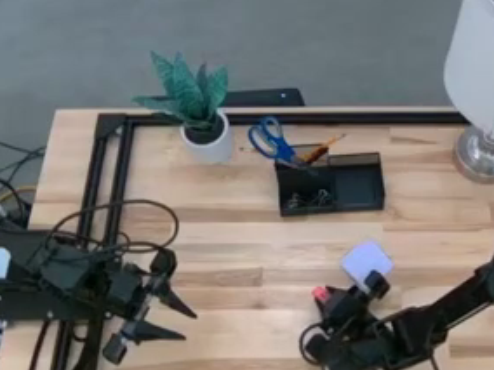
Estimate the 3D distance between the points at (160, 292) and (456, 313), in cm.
44.3
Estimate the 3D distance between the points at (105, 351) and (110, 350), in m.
0.007
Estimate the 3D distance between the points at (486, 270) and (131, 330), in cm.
51.7
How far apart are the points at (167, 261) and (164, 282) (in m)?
0.034
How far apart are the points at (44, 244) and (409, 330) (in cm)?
57.7
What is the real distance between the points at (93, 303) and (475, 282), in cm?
56.6
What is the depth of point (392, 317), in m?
0.861
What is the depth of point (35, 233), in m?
0.863
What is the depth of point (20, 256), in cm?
84.7
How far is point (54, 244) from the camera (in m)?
0.858
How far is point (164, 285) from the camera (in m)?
0.857
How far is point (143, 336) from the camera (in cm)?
85.4
